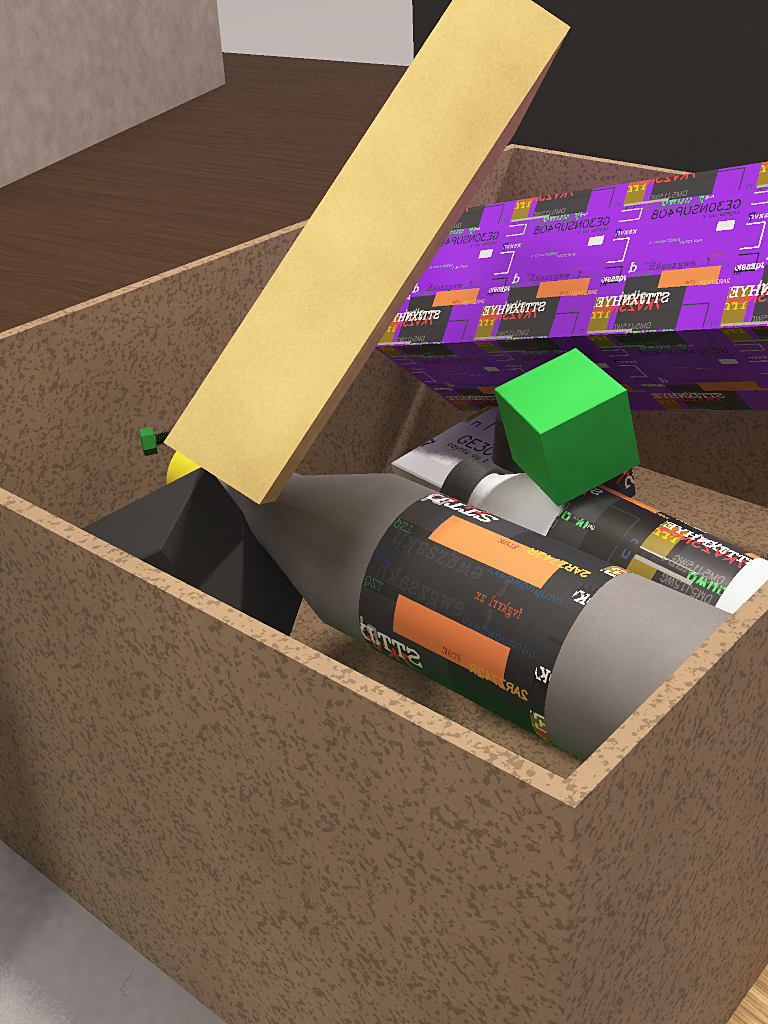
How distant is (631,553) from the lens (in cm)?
43.8

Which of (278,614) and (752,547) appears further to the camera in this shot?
(752,547)

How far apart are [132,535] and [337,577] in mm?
75

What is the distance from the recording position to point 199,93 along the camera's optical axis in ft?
16.595

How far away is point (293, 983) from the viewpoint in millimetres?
341

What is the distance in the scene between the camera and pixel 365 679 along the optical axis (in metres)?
0.263

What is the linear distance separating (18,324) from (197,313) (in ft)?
8.297

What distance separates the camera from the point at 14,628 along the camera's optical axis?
0.366 metres

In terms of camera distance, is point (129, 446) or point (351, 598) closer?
point (351, 598)

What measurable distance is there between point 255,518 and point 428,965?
0.201 metres

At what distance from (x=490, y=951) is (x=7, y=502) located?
0.178m

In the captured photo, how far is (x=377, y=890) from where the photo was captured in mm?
288

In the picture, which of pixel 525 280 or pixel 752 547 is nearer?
pixel 525 280

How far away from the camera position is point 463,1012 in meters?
0.286

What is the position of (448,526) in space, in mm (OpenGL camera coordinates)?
(21, -5, -395)

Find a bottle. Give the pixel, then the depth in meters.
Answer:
[478,601], 0.375 meters

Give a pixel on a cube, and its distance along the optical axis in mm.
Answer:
(568, 426), 434 mm

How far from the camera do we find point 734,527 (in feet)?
2.044

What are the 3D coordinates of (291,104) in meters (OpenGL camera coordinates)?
(-0.372, 1.641, -4.843)
